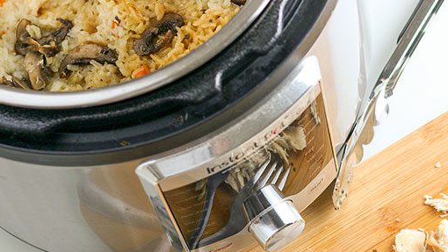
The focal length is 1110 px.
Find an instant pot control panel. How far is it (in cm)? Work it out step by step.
Location: (247, 174)
Endpoints: (169, 239), (324, 111)
Size in the image = √((324 - 169)² + (239 - 111)²) = 201 px
Actual size ≈ 10.9 cm
Depth = focal length · actual size / size in the image = 1110 · 10.9 / 201 = 60.2 cm
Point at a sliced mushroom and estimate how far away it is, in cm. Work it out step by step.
Location: (87, 56)
Endpoints: (61, 63), (116, 51)
Size in the image = √((116 - 61)² + (63 - 51)²) = 56 px
Actual size ≈ 3.0 cm
Depth = focal length · actual size / size in the image = 1110 · 3.0 / 56 = 59.5 cm
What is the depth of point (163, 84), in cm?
53.7
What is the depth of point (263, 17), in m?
0.55
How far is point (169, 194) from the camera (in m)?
0.57
